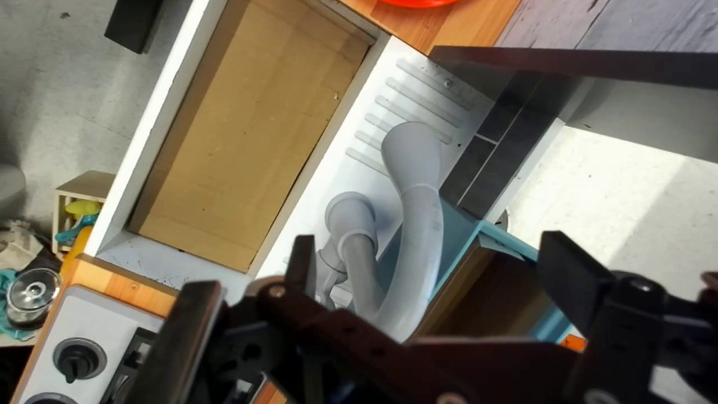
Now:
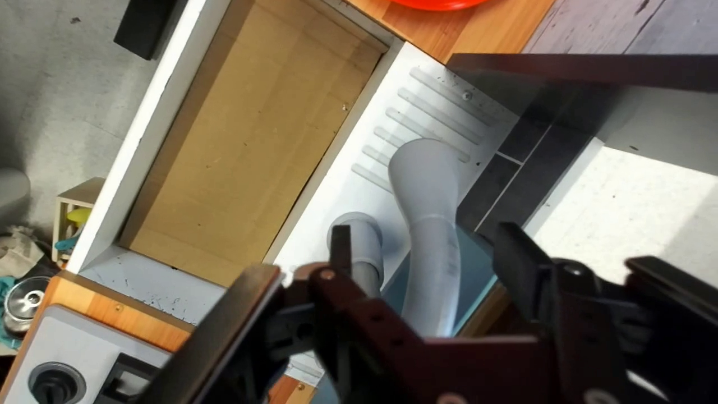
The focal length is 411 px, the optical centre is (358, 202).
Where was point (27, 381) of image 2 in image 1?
[51, 356]
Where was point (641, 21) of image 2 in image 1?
[591, 17]
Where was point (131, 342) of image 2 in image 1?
[147, 317]
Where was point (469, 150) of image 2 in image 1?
[450, 133]
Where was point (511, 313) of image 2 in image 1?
[491, 272]
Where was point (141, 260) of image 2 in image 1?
[150, 243]
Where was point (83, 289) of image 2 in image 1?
[101, 269]
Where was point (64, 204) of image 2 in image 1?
[62, 197]
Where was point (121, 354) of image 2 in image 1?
[138, 328]
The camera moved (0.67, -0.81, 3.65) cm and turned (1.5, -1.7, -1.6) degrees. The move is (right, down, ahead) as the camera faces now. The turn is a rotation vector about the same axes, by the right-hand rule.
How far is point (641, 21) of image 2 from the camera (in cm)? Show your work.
Match in image 1: (591, 17)
Lens distortion: small
Corrected for the turn = (591, 17) rotated by (-1.5, 1.7, 1.6) degrees = (610, 33)
Disparity in x = 610 - 641 = -31 px
Pixels from centre = 610 - 358 = 252 px
Depth = (focal length * move right - pixels from centre * move ahead) / disparity = (411 * 0.67 - 252 * 3.65) / (-31) = (275.37 - 919.8) / (-31) = -644.43 / (-31) = 20.8 cm
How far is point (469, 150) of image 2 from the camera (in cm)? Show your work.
Match in image 1: (450, 133)
Lens distortion: small
Corrected for the turn = (450, 133) rotated by (-1.5, 1.7, 1.6) degrees = (464, 146)
Disparity in x = 464 - 469 = -5 px, too small to triangulate
Estimated depth: about 34.2 cm
